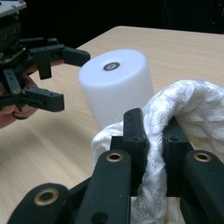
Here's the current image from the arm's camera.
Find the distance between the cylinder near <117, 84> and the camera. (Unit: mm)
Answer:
202
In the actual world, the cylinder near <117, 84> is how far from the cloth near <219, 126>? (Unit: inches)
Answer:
4.7
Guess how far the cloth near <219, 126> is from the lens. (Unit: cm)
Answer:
9.9
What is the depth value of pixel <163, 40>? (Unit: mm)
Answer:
532
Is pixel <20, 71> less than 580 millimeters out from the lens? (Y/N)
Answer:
Y
